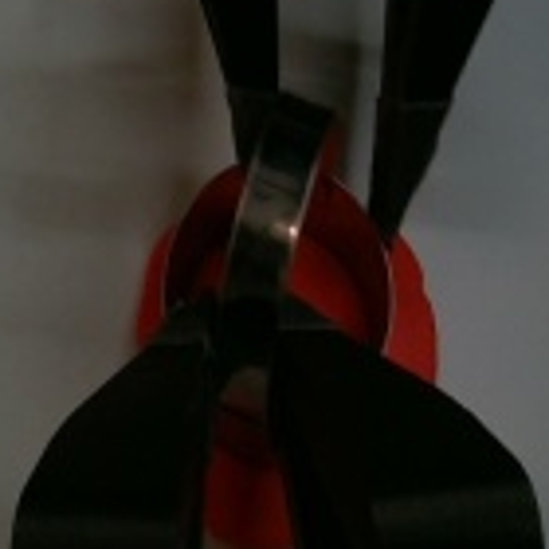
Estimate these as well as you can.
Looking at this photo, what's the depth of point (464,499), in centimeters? 7.6 cm.
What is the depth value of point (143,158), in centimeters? Maybe 20.7 cm.
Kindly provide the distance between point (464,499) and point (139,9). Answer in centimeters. roughly 19.5 cm
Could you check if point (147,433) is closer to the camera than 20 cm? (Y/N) Y
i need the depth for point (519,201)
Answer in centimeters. 21.4 cm, roughly.
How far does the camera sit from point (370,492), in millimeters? That's 76 mm.
